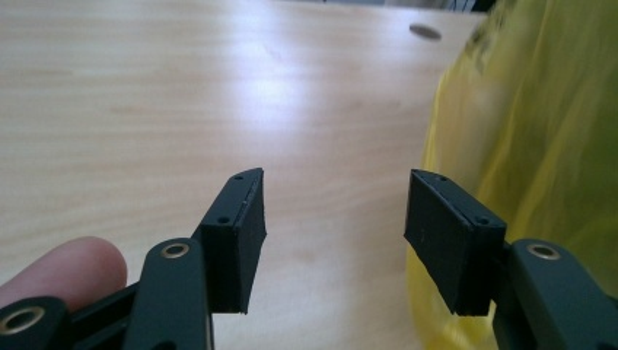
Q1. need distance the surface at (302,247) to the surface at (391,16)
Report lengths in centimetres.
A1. 42.0 centimetres

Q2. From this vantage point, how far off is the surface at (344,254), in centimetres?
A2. 19.4 centimetres

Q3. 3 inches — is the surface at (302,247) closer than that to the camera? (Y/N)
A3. N

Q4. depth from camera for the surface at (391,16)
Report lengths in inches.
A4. 18.7 inches

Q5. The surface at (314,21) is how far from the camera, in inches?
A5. 16.1 inches

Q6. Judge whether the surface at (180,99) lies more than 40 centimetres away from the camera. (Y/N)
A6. N

